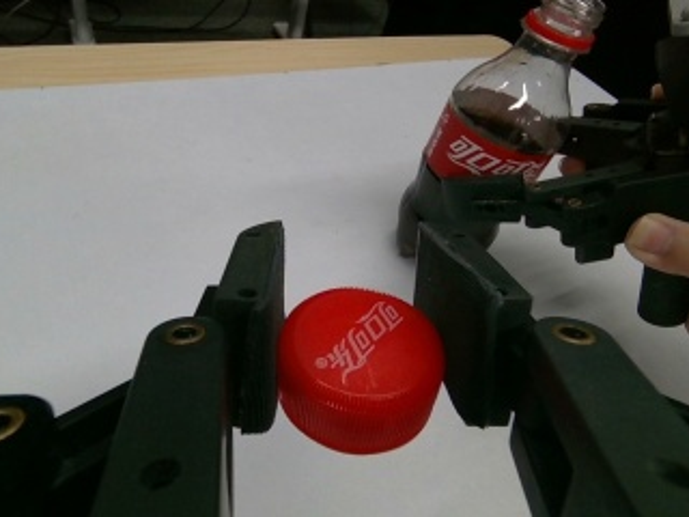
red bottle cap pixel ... (360, 367)
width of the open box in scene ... can't see any open box
